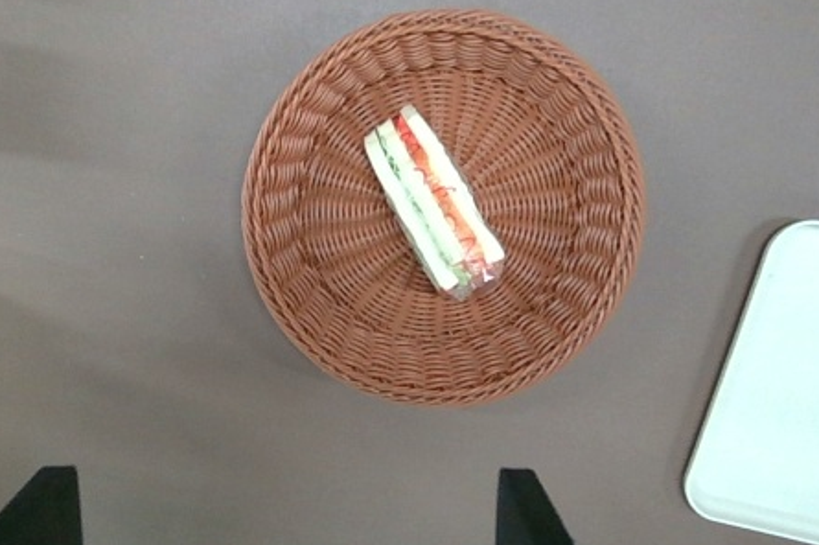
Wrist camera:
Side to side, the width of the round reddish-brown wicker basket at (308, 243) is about 11.5 in.
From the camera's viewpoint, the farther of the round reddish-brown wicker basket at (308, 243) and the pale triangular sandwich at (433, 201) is the round reddish-brown wicker basket.
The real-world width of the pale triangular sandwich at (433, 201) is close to 2.0 in.
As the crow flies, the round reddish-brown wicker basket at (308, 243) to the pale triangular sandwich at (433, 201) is 5.1 in.
